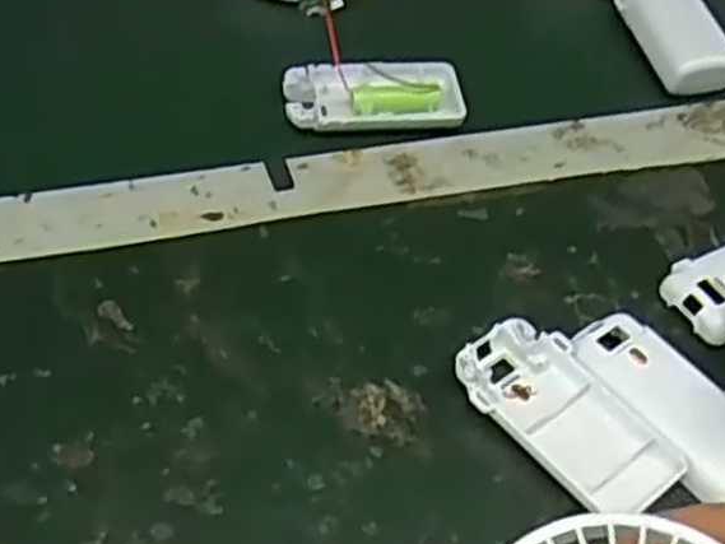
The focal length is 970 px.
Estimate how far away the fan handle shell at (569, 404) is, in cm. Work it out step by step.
Opposite edges: (484, 334), (652, 504)
Physical size ~ 9.5 cm
Apparent size = sqrt((652 - 484)**2 + (504 - 334)**2) = 239 px
Distance from the camera = focal length * physical size / apparent size = 970 * 9.5 / 239 = 38.6 cm
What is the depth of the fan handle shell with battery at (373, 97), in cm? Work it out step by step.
Opposite edges: (283, 98), (461, 91)
Physical size ~ 9.6 cm
Apparent size = sqrt((461 - 283)**2 + (98 - 91)**2) = 178 px
Distance from the camera = focal length * physical size / apparent size = 970 * 9.6 / 178 = 52.3 cm
